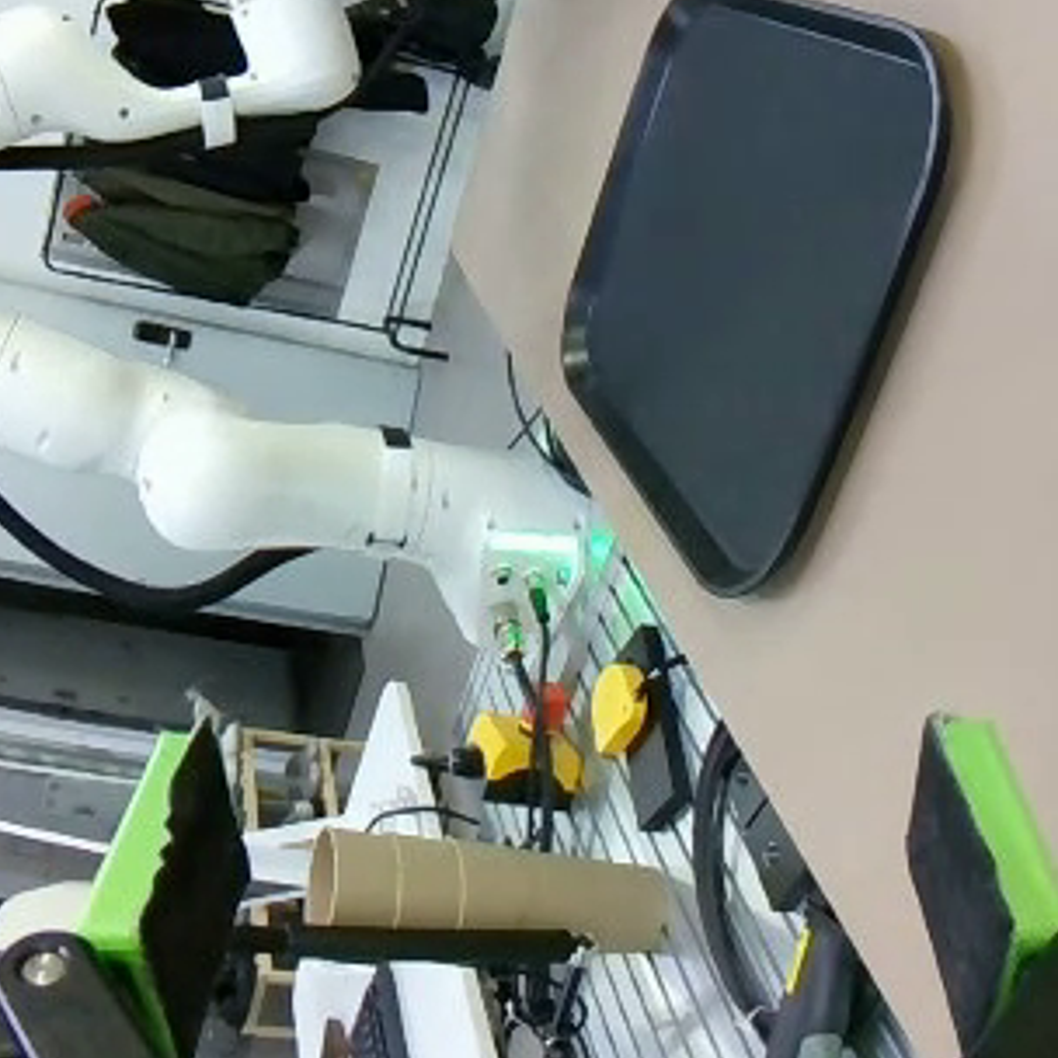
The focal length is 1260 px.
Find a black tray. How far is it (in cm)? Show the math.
Pixel: (781, 154)
Edges: (662, 519), (832, 7)
Size in pixels = sqrt((832 - 662)^2 + (519 - 7)^2) = 539 px
Physical size ≈ 26.5 cm
Distance from the camera = focal length * physical size / size in pixels = 1260 * 26.5 / 539 = 61.9 cm
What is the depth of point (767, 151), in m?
0.617
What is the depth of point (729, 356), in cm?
61.9
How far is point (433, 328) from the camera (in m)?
4.635
